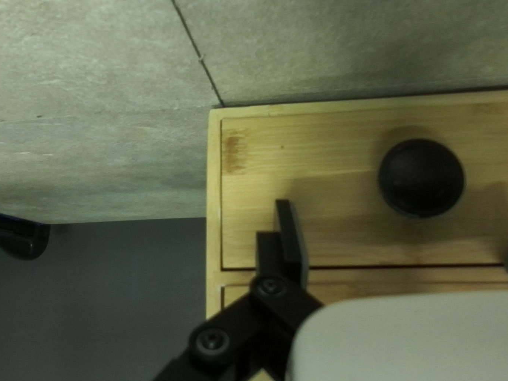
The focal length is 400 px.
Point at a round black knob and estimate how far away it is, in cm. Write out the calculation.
Pixel: (421, 176)
Opposite edges: (421, 139), (421, 217)
Apparent size = 217 − 139 = 78 px
Physical size ≈ 3.2 cm
Distance = focal length × physical size / apparent size = 400 × 3.2 / 78 = 16.4 cm
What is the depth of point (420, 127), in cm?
17.2
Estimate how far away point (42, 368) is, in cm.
55.3
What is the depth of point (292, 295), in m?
0.102
